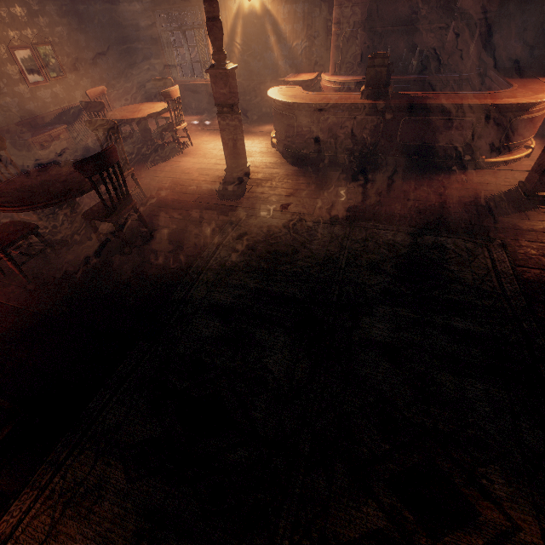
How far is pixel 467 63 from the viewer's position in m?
5.70

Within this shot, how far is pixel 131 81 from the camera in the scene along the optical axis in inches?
321

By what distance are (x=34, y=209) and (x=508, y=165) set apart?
6949 millimetres

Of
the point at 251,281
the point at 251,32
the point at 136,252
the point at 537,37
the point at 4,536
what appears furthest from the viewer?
the point at 251,32

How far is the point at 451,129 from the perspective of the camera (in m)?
4.43

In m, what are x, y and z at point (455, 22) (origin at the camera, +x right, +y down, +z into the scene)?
(3.56, -4.87, 5.31)

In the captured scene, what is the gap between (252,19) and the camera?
21.4ft

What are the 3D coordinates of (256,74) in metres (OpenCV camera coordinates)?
(-0.42, -5.30, 7.29)

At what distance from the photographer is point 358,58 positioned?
6121 mm

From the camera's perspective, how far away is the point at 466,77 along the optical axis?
18.0 ft

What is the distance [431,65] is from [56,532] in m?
8.98

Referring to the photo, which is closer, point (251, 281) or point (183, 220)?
point (251, 281)

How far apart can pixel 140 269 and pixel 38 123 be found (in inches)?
219

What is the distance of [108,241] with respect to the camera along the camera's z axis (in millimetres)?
3848

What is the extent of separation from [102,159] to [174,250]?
1261 millimetres

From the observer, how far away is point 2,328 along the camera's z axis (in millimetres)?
2840

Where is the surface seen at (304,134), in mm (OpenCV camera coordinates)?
(615, -2648, 5246)

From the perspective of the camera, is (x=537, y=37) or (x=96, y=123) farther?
(x=537, y=37)

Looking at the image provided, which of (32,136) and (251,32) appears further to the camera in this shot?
(251,32)

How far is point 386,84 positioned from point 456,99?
3.65ft

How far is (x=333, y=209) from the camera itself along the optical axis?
13.2 ft

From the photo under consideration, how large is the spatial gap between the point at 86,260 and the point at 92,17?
729 cm

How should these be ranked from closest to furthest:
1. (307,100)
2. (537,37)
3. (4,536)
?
(4,536) → (307,100) → (537,37)
